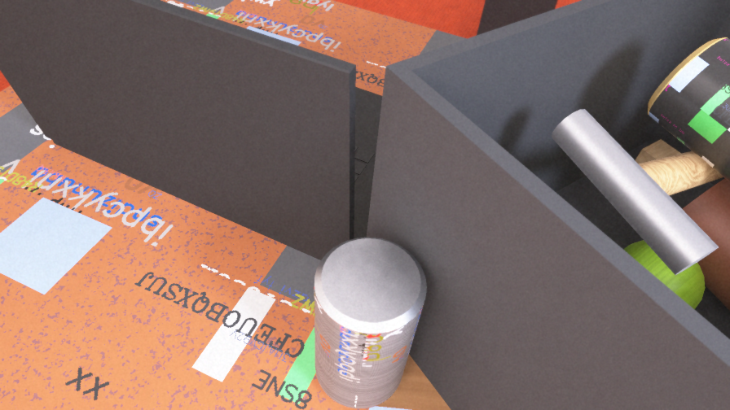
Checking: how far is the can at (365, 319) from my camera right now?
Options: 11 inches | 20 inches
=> 11 inches
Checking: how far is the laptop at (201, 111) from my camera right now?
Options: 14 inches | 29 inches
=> 14 inches
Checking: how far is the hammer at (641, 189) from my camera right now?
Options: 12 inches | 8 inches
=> 12 inches
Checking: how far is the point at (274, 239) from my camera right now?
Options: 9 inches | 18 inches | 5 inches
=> 18 inches
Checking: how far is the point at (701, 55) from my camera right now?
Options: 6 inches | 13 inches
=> 13 inches
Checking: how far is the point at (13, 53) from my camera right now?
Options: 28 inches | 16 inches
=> 16 inches
